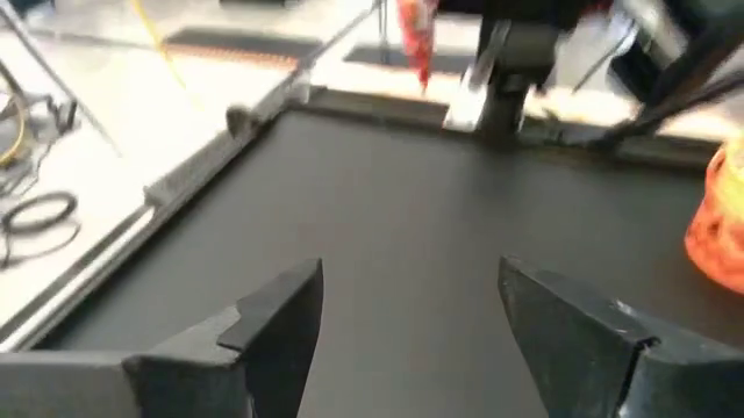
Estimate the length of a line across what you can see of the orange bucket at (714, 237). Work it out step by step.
Real size: about 12.8 cm
Edge pixels: (714, 157), (714, 280)
Apparent size = 280 - 157 = 123 px
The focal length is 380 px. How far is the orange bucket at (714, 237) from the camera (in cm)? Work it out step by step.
Depth = focal length * real size / apparent size = 380 * 12.8 / 123 = 39.5 cm
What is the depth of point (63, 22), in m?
3.92
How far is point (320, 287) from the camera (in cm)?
10.5
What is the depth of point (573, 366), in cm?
7.2
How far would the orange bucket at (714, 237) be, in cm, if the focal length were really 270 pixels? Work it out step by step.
Depth = focal length * real size / apparent size = 270 * 12.8 / 123 = 28.1 cm
